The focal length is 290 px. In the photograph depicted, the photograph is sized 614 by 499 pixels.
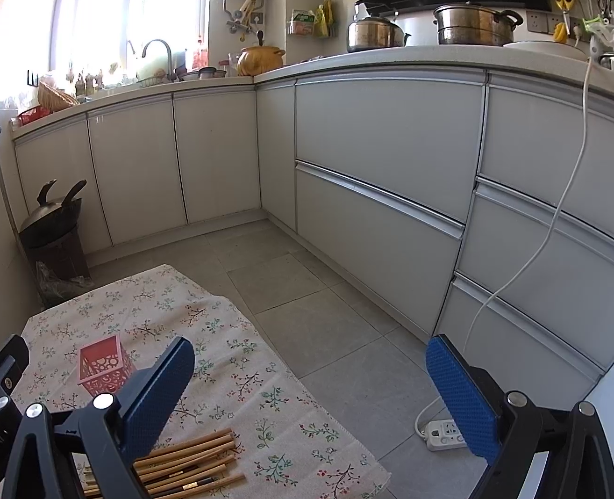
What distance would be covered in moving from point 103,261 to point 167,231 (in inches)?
14.60

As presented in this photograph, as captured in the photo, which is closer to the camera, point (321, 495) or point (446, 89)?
point (321, 495)

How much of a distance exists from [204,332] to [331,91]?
0.74 m

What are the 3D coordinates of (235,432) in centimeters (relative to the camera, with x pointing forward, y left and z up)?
(31.8, 9.6, -24.2)

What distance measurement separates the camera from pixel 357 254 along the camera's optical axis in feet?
2.95

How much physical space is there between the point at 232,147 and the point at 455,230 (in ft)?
3.59

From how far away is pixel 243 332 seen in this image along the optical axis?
0.48m

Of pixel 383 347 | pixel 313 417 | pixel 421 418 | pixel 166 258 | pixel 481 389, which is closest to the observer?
pixel 481 389

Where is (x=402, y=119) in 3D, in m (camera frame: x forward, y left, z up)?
(0.597, -0.219, 0.304)

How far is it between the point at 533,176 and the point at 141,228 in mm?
1452

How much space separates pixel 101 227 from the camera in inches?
43.07

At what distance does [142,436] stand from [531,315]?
605 mm

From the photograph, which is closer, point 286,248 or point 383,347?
point 383,347

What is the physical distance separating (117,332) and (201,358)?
0.20 meters

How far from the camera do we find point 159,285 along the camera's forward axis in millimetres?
596

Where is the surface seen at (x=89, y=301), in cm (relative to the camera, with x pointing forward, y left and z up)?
(52.2, 50.8, -11.6)

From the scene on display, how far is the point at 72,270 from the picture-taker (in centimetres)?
87.8

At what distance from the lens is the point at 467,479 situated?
397 millimetres

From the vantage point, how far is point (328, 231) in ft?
3.32

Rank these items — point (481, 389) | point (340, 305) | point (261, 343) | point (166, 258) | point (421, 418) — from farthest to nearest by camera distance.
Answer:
point (166, 258) → point (340, 305) → point (421, 418) → point (261, 343) → point (481, 389)

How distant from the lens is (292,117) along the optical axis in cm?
101.3

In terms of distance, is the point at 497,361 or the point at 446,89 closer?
the point at 446,89

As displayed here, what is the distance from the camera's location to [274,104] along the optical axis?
1.11 m
